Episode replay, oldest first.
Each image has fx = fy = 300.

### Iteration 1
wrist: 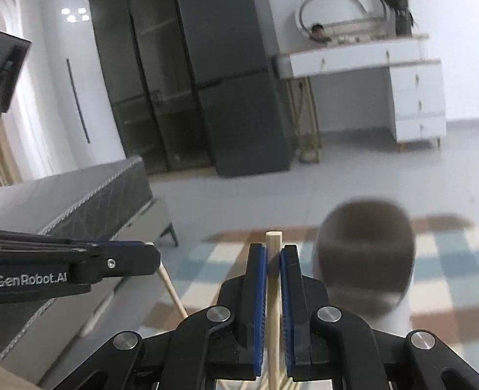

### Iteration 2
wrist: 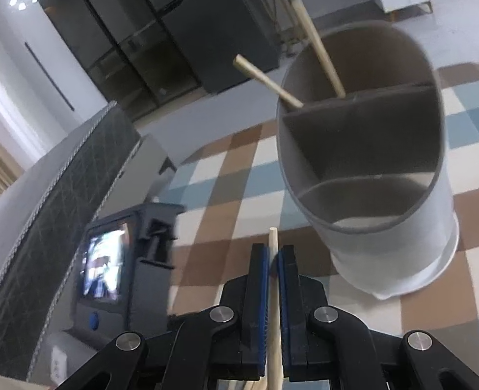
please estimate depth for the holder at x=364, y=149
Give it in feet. Roughly 0.6 feet from the viewpoint.
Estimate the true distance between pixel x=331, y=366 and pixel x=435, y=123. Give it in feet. Roughly 0.5 feet in a straight line.
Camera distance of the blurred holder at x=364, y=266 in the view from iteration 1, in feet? Approximately 1.0 feet.
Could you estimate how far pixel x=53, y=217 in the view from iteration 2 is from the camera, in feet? I'd say 2.5 feet.
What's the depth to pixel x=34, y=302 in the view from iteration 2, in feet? 2.1 feet from the camera.
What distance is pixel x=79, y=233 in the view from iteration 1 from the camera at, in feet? I'd estimate 2.9 feet.
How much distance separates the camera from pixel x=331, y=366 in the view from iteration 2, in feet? It's about 0.2 feet away.
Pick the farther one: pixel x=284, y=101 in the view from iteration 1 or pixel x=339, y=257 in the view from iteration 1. Pixel x=284, y=101 in the view from iteration 1.
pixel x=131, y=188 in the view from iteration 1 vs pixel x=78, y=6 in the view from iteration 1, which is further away pixel x=78, y=6 in the view from iteration 1
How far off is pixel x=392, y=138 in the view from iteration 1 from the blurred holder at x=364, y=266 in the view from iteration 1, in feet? Approximately 6.5 feet.
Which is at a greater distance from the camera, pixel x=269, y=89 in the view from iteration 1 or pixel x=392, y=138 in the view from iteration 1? The more distant is pixel x=392, y=138 in the view from iteration 1.
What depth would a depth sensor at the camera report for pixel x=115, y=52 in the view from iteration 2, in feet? Estimated at 5.8 feet.
